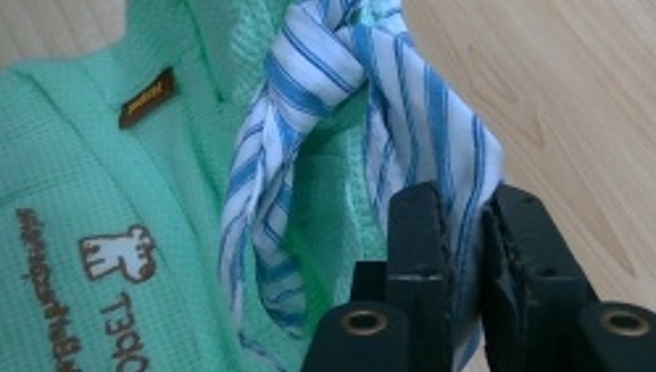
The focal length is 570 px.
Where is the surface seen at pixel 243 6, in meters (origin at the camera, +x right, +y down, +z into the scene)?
(-0.018, -0.039, 0.128)

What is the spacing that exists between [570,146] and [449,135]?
0.654 ft

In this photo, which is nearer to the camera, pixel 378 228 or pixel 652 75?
pixel 378 228

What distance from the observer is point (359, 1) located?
0.331 feet

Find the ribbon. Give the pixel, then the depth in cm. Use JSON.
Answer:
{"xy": [436, 143], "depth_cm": 8.6}

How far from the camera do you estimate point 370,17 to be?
0.103 m

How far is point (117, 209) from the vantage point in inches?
8.34

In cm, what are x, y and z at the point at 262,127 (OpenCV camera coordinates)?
(-1.1, -1.0, 9.8)

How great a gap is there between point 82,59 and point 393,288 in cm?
20.7

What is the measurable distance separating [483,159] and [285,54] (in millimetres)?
37

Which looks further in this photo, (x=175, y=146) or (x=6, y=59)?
(x=6, y=59)

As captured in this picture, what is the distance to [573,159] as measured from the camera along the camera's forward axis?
0.255 metres

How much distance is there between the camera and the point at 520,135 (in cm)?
25.7

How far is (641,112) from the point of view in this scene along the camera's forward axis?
274 mm

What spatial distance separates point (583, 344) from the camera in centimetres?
6.3

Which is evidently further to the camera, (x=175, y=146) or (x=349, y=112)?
(x=175, y=146)

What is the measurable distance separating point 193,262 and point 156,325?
2.4cm

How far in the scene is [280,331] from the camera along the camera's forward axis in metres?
0.116
